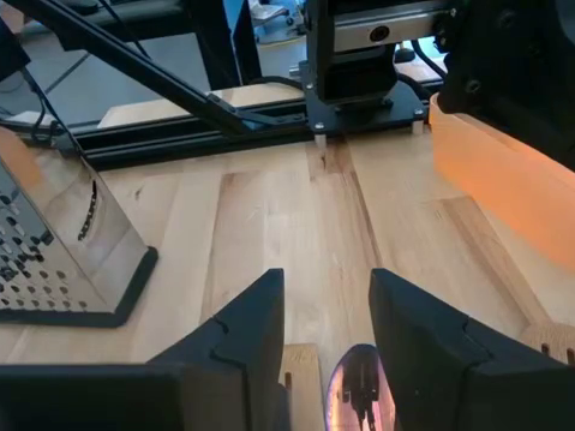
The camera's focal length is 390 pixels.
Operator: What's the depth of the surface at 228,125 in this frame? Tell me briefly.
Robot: Close to 42.8 cm.
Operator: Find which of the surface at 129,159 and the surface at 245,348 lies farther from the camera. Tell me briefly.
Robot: The surface at 129,159 is farther.
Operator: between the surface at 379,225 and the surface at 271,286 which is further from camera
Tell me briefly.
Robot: The surface at 379,225 is deeper.
